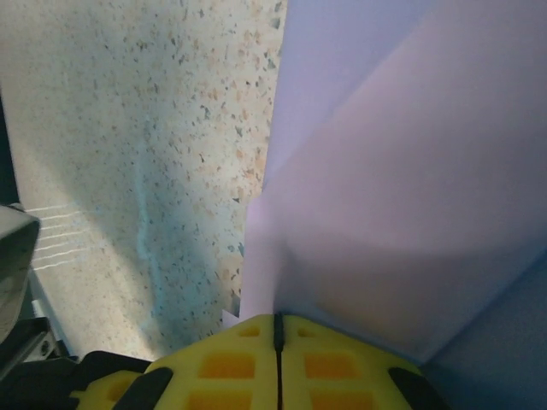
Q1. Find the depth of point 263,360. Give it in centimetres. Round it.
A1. Looks like 7 cm.

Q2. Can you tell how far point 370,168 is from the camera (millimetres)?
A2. About 66 mm.

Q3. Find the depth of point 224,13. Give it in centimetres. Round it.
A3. I'd estimate 9 cm.

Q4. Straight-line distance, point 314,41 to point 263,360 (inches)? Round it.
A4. It comes to 3 in.

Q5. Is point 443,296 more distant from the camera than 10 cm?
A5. No

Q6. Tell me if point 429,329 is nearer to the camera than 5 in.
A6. Yes

